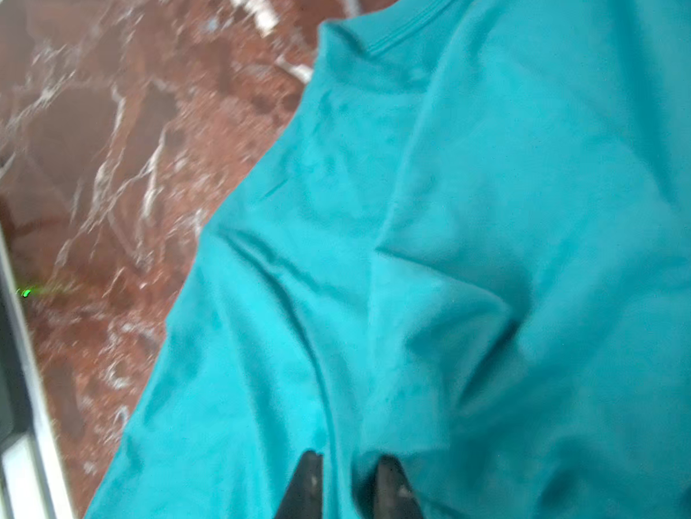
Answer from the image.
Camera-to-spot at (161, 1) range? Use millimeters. Roughly 267 millimeters
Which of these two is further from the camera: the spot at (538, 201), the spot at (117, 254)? The spot at (117, 254)
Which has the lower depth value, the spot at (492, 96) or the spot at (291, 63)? The spot at (492, 96)
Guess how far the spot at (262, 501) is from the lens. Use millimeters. Roughly 180 millimeters
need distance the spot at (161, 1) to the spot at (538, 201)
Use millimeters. Roughly 277 millimeters
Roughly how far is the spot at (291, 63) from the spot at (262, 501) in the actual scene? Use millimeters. Roughly 212 millimeters
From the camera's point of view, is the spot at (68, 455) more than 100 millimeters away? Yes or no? Yes
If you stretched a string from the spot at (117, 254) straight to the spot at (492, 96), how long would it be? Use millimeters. Roughly 227 millimeters
